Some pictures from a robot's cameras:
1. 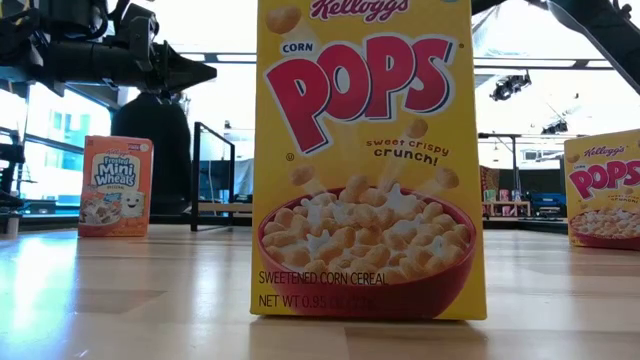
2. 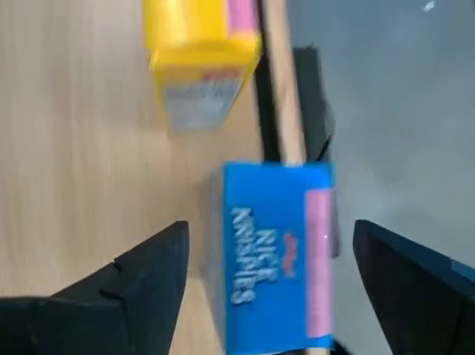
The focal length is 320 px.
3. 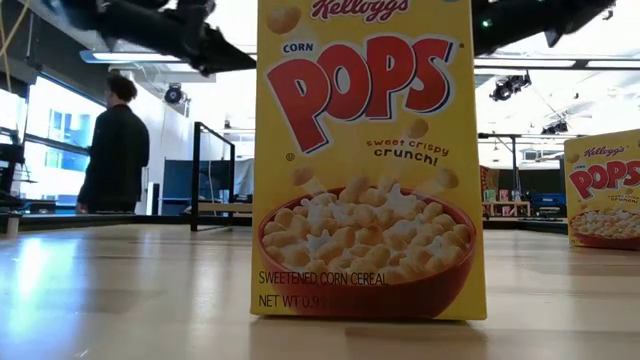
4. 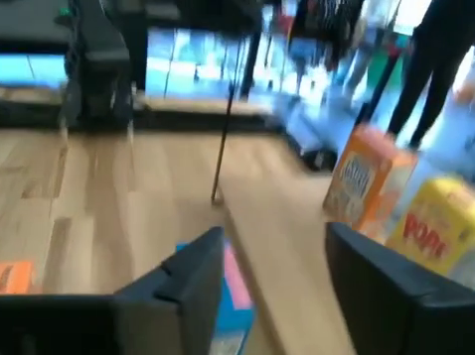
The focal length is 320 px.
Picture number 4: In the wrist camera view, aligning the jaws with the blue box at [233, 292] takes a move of 0.02 m to the left and 0.09 m down.
